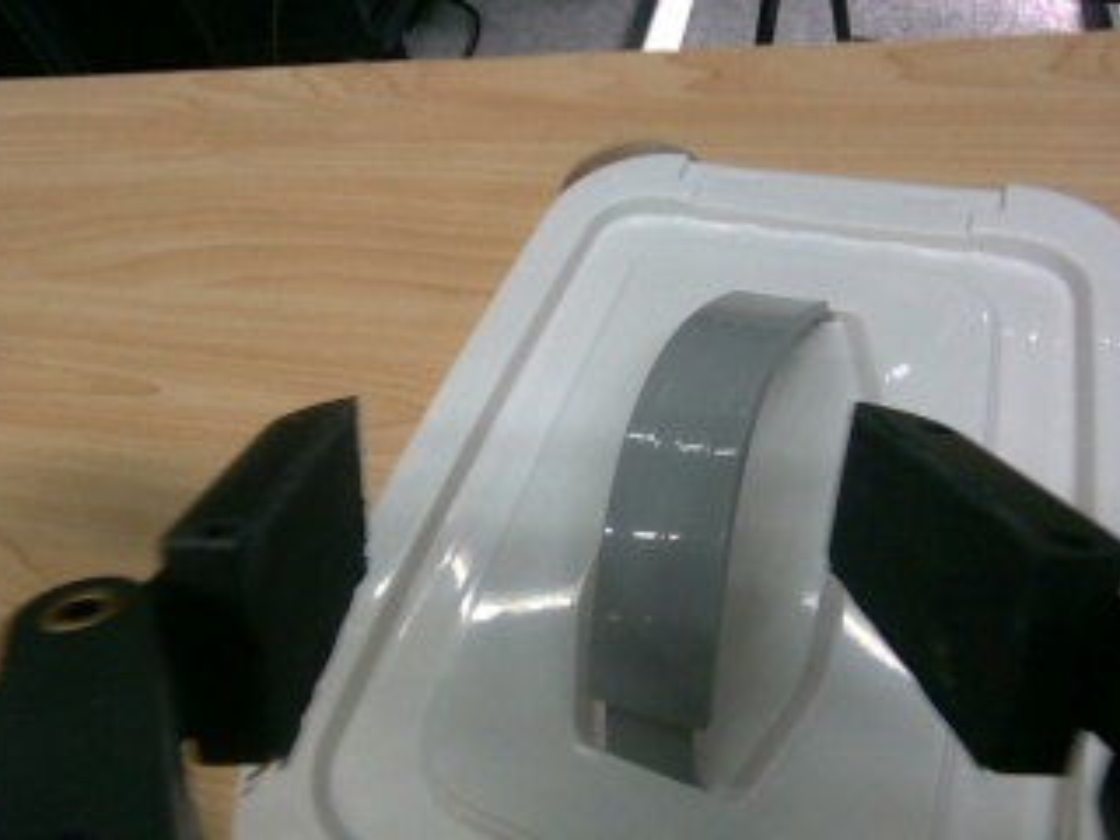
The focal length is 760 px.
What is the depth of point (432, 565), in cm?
19.4
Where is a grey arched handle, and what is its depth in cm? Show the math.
Position in the image: (680, 460)
Endpoints: (609, 501), (730, 535)
Size in pixels = √((730 - 609)² + (535 - 501)²) = 126 px
Actual size ≈ 2.4 cm
Distance from the camera = focal length · actual size / size in pixels = 760 · 2.4 / 126 = 14.5 cm
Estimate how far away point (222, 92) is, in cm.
36.2
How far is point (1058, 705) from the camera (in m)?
0.071
